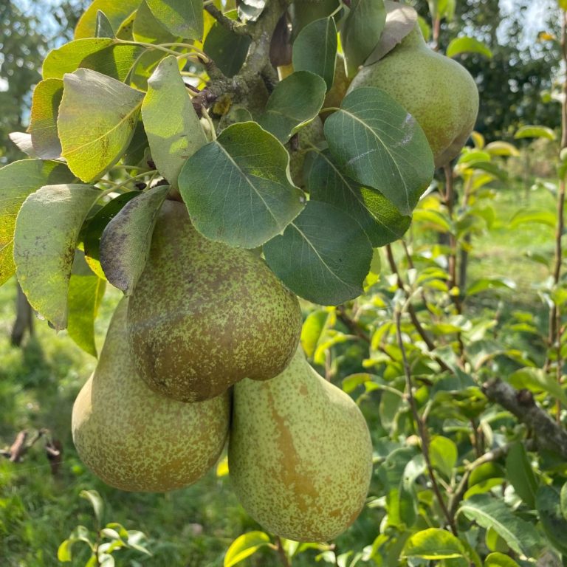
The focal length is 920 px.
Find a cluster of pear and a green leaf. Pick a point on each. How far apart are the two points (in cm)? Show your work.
Cluster of pear: pixel (220, 392), depth ≈ 41.9 cm
Green leaf: pixel (49, 245), depth ≈ 37.7 cm
Gap across the image ≈ 9.4 cm
Depth gap = 41.9 - 37.7 = 4.2 cm
Distance = sqrt(gap across the image^2 + depth gap^2) = sqrt(9.4^2 + 4.2^2) = 10.3 cm
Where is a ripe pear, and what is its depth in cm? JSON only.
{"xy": [207, 314], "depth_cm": 39.6}
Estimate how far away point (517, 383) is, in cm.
61.3
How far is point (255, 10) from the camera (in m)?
0.432
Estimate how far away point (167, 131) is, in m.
0.365
